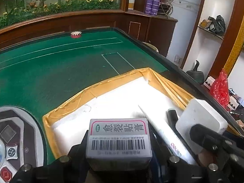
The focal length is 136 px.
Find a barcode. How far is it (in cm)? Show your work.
Pixel: (119, 142)
Edges: (91, 145), (144, 144)
Apparent size = √((144 − 91)² + (145 − 144)²) = 53 px
Real size ≈ 3.9 cm
Distance from the camera = focal length × real size ÷ apparent size = 136 × 3.9 ÷ 53 = 10.0 cm
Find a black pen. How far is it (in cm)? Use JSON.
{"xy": [172, 117], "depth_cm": 19.7}
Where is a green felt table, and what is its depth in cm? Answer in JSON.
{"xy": [32, 71], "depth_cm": 27.6}
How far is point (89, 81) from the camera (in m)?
0.266
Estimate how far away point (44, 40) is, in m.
0.416
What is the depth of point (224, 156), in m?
0.074
